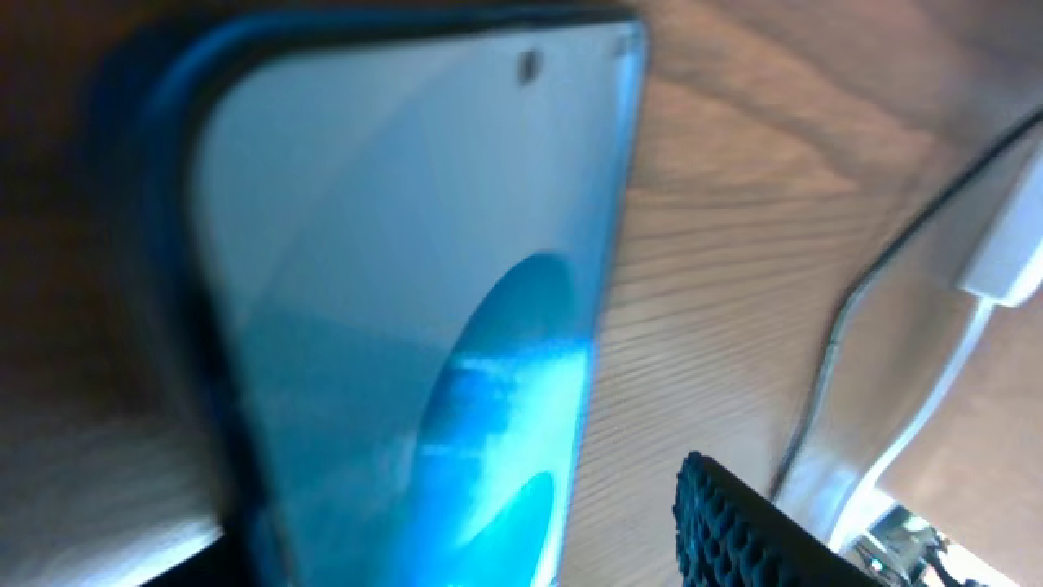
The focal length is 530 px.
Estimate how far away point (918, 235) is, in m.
0.23
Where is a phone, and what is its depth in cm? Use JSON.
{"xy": [375, 162], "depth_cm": 6.4}
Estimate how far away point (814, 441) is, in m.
0.28
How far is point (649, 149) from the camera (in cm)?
10.1
